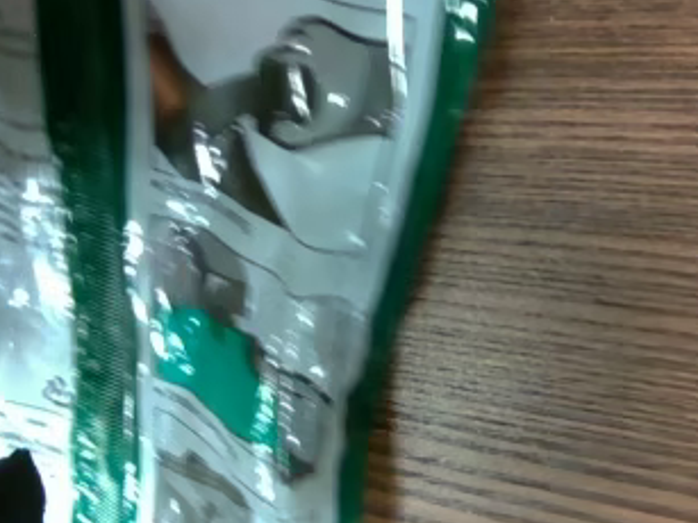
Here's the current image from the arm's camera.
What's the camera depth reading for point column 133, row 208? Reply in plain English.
The depth of point column 133, row 208 is 146 mm.
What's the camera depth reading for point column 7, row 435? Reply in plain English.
Seen from the camera, point column 7, row 435 lies at a depth of 196 mm.
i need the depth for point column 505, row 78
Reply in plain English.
The image puts point column 505, row 78 at a depth of 112 mm.
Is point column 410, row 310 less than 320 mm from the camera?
Yes.
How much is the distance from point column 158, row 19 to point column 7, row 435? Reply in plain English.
The actual distance between point column 158, row 19 and point column 7, row 435 is close to 123 mm.
